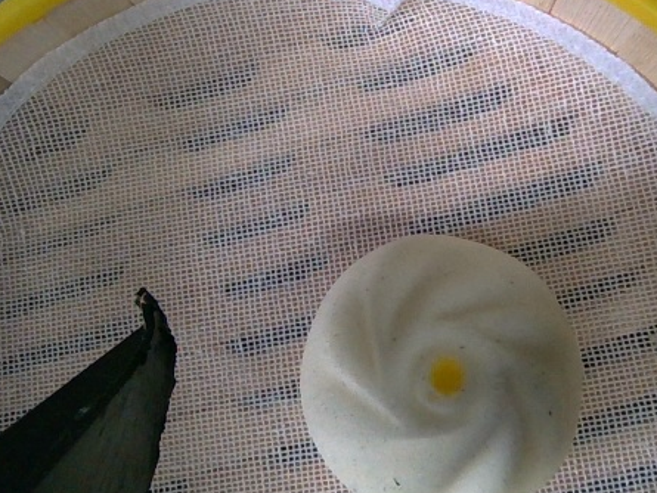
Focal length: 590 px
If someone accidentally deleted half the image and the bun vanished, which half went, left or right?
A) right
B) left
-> A
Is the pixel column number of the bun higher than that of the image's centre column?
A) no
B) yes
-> B
